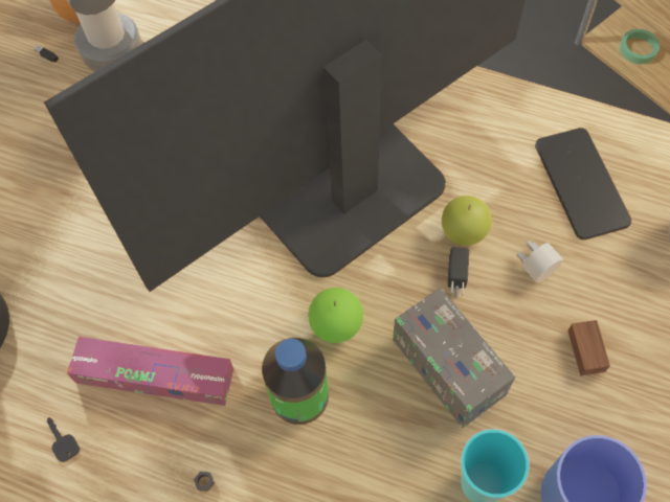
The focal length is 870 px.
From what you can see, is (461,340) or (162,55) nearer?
(162,55)

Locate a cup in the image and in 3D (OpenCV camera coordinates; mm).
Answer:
[493,465], at (175, 238, 960)

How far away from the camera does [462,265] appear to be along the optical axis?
3.433ft

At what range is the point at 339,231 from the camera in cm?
109.1

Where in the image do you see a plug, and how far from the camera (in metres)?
(540, 260), 1.032 metres

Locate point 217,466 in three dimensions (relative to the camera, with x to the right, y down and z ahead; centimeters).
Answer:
(-13.0, 24.0, 97.6)

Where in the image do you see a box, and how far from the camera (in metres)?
[151, 370], 0.990 metres

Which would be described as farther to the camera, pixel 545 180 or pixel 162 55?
pixel 545 180

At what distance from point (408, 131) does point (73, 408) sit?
54.4 centimetres

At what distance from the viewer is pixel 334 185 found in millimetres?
1064

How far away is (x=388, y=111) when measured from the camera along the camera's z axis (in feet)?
3.397

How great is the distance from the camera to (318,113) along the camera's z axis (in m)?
0.932

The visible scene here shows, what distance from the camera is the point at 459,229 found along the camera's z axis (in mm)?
1046

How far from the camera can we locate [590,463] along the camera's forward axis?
0.960 metres

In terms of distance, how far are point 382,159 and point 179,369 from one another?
375 mm

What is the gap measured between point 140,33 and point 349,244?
1.476ft

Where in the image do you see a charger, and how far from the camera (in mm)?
(458,270), 1043 mm

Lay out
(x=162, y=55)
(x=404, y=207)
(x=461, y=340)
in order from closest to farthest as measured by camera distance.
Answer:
(x=162, y=55) < (x=461, y=340) < (x=404, y=207)

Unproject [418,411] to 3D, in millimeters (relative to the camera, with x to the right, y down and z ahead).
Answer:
(95, 184, 997)

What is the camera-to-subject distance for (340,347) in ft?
3.392

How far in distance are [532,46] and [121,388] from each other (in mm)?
1626
